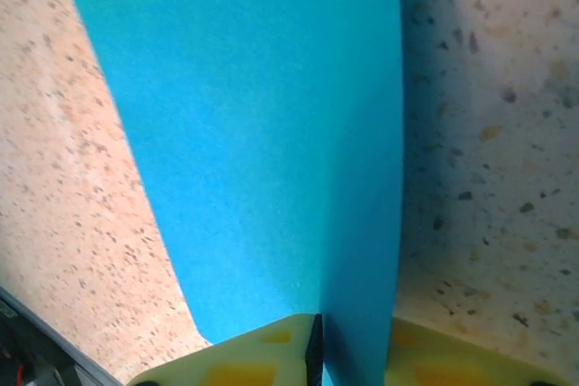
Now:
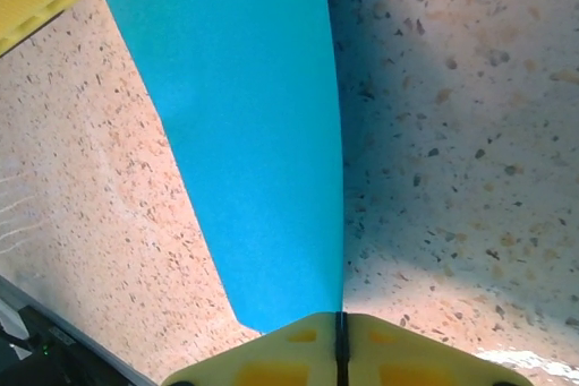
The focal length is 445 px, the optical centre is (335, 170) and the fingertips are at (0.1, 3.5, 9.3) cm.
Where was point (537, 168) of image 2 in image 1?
out of view
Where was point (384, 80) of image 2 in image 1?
[414, 101]
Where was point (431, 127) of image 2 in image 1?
[467, 166]
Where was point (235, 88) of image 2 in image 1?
[216, 81]
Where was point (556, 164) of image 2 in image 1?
out of view
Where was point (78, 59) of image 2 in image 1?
[23, 13]
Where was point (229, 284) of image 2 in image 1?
[188, 294]
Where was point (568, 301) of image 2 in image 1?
out of view
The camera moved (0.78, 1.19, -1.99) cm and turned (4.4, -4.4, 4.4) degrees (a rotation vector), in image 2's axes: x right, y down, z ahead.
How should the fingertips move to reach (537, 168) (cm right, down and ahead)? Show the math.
Same point in image 1: out of view, so can't triangulate
Depth ≈ 8.1 cm
Right of the camera = (x − centre x) × depth / focal length = (537 − 335) × 8.1 / 445 = 3.7 cm
Down from the camera = (y − centre y) × depth / focal length = (168 − 170) × 8.1 / 445 = 0.0 cm
Offset = (right, down, depth) − fingertips = (3.7, 0.0, 8.1) − (0.1, 3.5, 9.3) = (3.6, -3.5, -1.2) cm
Would the fingertips close on that exact spot? no
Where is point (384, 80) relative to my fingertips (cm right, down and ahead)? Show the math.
Same point in image 1: (414, 101)
Lens distortion: small
With the camera's turn undone = (414, 101) rotated by (-4.4, 4.4, -4.4) degrees = (445, 128)
Disparity in x = 445 − 384 = 61 px
Pixels from centre = 445 − 335 = 110 px
Depth = (focal length × move right − pixels from centre × move ahead) / disparity = (445 × 0.78 − 110 × (-1.99)) / 61 = (347.1 − (-218.9)) / 61 = 566 / 61 = 9.3 cm
Right of the camera = (x − centre x) × depth / focal length = (384 − 335) × 9.3 / 445 = 1.0 cm
Down from the camera = (y − centre y) × depth / focal length = (80 − 170) × 9.3 / 445 = -1.9 cm
Offset = (right, down, depth) − fingertips = (1.0, -1.9, 9.3) − (0.1, 3.5, 9.3) = (0.9, -5.4, 0.0) cm
Would the fingertips close on that exact spot? no
